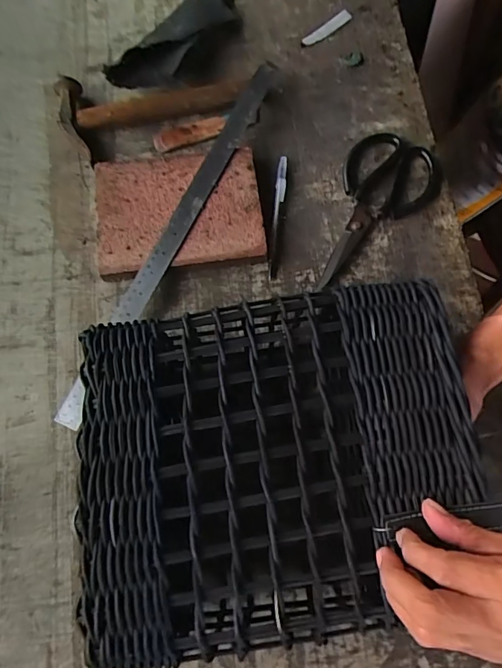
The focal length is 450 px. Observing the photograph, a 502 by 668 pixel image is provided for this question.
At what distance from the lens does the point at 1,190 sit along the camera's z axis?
534 mm

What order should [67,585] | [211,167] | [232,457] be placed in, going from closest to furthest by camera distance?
[232,457]
[67,585]
[211,167]

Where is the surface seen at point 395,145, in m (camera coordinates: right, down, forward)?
(0.174, -0.228, 0.547)

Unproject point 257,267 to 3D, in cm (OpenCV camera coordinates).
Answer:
(0.7, -7.4, 50.4)

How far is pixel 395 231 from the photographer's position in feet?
1.695

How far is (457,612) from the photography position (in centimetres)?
24.9

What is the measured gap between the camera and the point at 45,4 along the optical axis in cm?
63.0

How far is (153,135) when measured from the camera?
0.555 m

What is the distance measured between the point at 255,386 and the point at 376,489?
11.3cm

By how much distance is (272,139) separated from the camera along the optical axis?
0.549 m

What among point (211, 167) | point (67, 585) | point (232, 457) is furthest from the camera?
point (211, 167)

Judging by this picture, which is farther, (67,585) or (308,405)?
(67,585)

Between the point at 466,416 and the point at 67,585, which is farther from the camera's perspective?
the point at 67,585

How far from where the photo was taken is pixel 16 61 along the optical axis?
600 millimetres

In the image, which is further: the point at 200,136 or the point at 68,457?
the point at 200,136

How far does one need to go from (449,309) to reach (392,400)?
20.4 centimetres

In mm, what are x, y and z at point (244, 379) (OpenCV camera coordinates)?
(-5, 34, 340)

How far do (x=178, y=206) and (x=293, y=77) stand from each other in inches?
9.55

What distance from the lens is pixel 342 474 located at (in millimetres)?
324

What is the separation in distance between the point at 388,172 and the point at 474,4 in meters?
1.249

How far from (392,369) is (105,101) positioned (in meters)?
0.499

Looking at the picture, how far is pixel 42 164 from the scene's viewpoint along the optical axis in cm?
54.4

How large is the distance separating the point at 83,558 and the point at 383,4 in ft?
2.447
